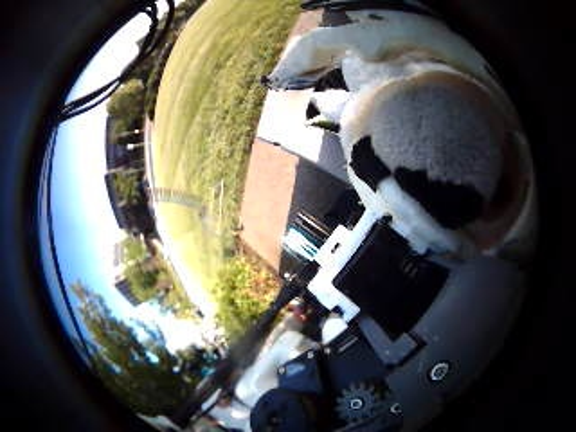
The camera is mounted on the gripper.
Depth comparison of the surface at [247, 305] and the surface at [243, 270]: the farther is the surface at [243, 270].
The direct distance between the surface at [260, 249] and the surface at [243, 270] works out to 46 centimeters.
The image puts the surface at [260, 249] at a depth of 192 centimeters.
The camera's distance to the surface at [256, 312] comes out to 152 centimeters.
